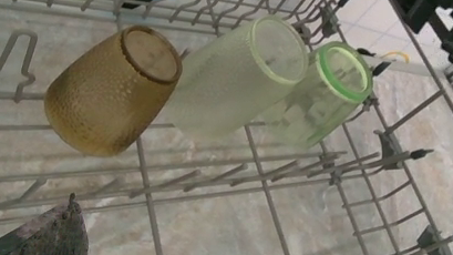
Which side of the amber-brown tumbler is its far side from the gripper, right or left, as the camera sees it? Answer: left
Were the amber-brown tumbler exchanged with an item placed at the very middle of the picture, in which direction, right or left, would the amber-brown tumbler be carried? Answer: right
